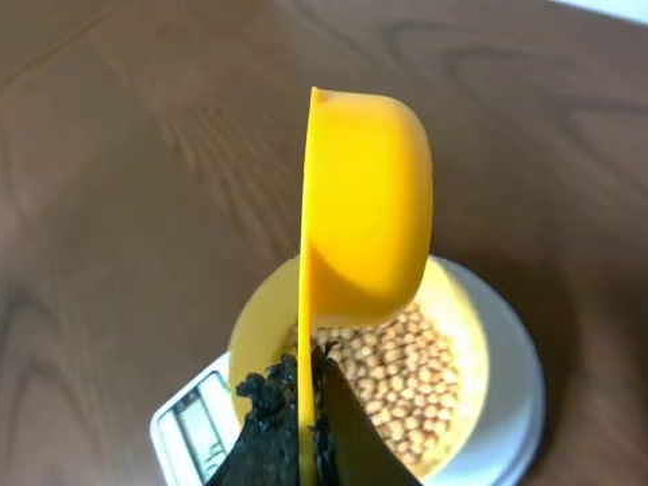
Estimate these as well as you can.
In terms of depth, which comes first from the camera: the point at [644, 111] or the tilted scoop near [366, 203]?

tilted scoop near [366, 203]

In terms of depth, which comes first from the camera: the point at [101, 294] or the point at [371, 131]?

point at [371, 131]

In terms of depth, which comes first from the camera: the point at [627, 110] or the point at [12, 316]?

point at [627, 110]

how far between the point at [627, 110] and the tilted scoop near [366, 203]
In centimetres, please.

31.7

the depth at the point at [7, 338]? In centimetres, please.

38.3

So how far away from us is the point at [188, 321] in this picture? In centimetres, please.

33.5

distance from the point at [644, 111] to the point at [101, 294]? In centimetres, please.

44.8

